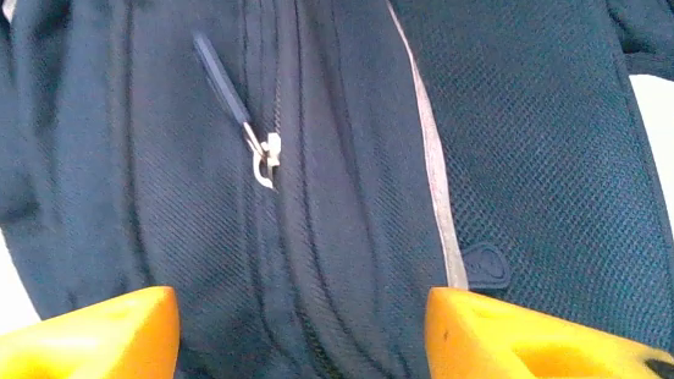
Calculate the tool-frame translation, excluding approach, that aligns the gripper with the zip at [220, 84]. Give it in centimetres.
2.3 to the left, then 2.5 up
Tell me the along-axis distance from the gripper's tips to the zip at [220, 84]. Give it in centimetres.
6.1
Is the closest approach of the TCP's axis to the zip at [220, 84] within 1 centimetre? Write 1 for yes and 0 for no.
0
